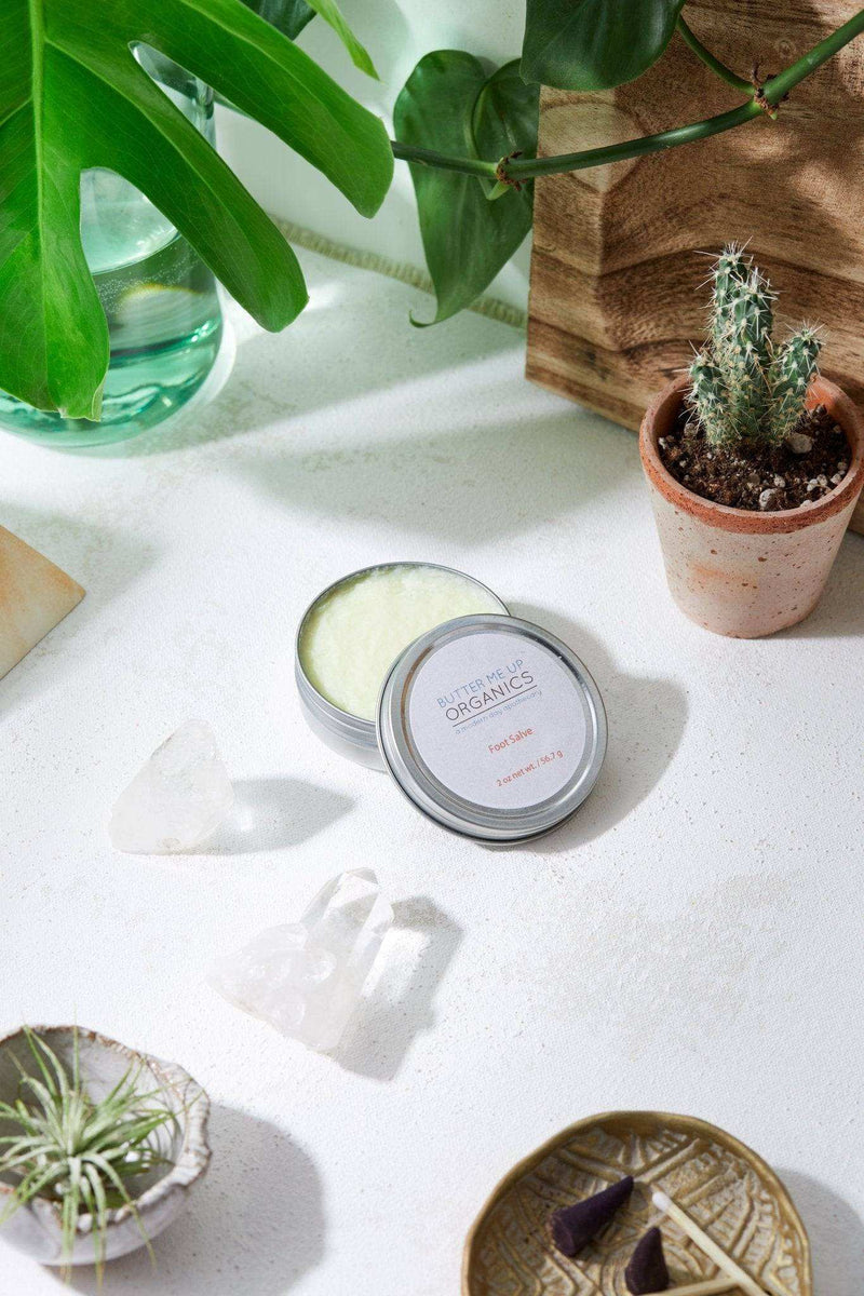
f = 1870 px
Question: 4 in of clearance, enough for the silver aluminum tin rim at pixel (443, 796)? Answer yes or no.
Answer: yes

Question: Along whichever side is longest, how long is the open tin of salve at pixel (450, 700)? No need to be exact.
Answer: approx. 4 in

